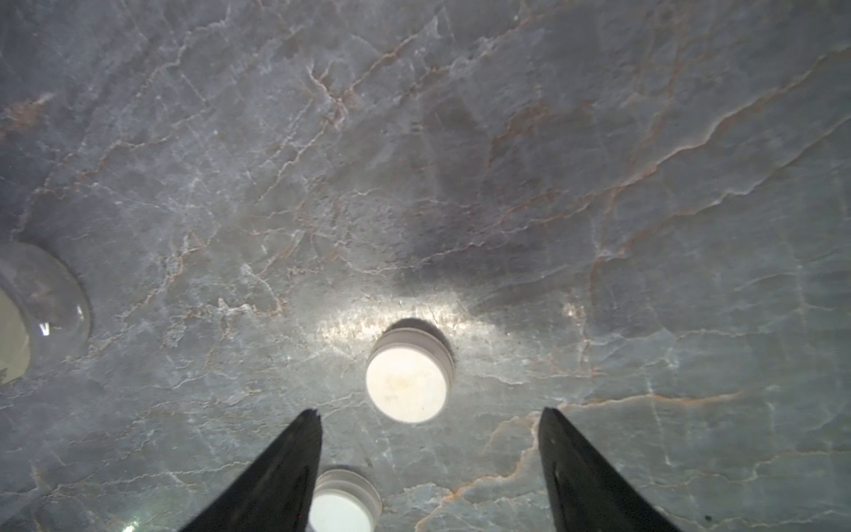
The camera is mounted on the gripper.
The white cap near column 409, row 366 sits 12.8 cm from the camera.
In reality, the white cap near column 409, row 366 is 3.7 cm wide.
